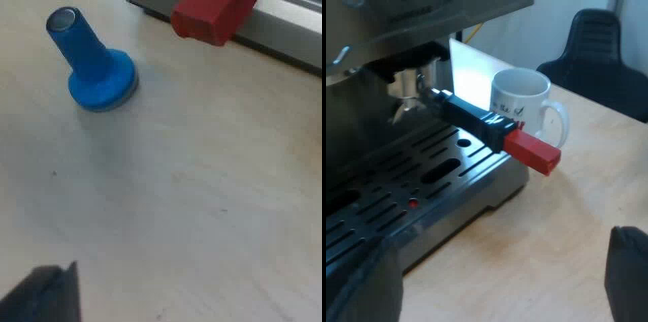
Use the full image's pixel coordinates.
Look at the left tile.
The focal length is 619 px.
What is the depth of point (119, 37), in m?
0.48
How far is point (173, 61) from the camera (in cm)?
45.5
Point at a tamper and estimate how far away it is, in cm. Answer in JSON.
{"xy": [89, 65], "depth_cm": 42.7}
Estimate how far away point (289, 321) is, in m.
0.33
